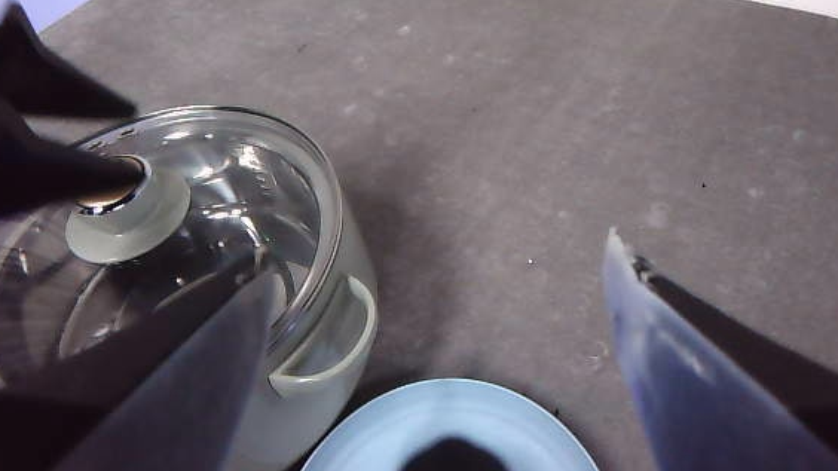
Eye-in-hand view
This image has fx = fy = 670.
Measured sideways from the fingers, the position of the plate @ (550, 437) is 6.8 cm right.
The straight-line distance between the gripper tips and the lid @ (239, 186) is 39.9 cm.
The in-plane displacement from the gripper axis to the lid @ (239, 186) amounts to 15.1 cm left and 14.3 cm down.
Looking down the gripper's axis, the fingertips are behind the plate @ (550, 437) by 20.9 cm.
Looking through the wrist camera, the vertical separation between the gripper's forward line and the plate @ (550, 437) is 25.5 cm down.
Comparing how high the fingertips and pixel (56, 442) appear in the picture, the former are higher.
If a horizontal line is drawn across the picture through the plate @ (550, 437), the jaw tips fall above it.
